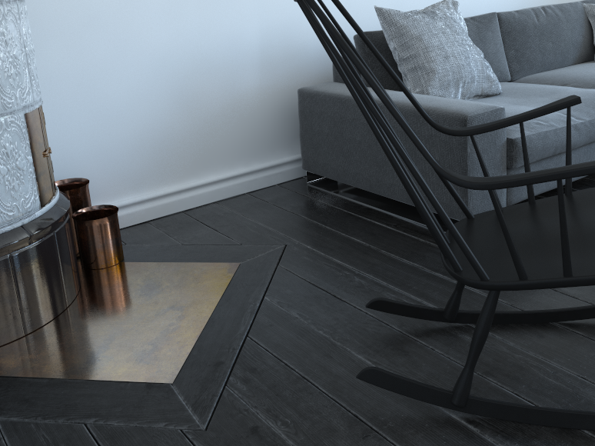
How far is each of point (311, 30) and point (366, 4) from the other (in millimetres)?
374

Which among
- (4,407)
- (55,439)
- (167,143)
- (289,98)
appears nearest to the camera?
(55,439)

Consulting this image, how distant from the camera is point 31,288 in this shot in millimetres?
2104

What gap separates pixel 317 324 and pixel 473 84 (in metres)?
1.49

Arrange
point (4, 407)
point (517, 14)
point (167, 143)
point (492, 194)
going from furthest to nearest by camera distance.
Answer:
point (517, 14) → point (167, 143) → point (4, 407) → point (492, 194)

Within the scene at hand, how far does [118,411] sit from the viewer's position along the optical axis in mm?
1738

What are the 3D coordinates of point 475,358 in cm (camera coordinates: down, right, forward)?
(30, 40, 159)

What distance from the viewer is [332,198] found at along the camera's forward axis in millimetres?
3107

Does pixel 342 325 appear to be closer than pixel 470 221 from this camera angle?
No

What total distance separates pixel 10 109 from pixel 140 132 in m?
0.94

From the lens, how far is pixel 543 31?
366 cm

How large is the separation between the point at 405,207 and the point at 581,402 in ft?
4.50

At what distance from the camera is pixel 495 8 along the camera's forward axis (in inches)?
158

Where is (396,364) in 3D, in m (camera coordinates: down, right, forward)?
(0.37, 0.26, 1.85)

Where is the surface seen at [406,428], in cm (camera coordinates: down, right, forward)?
(46, 25, 161)

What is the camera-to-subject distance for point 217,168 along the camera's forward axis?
3.17 metres

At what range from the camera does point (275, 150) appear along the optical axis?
3.33 m

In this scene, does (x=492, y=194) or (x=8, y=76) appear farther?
(x=8, y=76)

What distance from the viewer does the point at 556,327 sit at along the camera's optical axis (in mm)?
1965

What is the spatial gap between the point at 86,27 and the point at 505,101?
5.98 ft

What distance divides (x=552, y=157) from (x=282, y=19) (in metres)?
1.37

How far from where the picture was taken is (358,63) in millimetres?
1386

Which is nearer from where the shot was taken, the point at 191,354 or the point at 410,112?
the point at 191,354
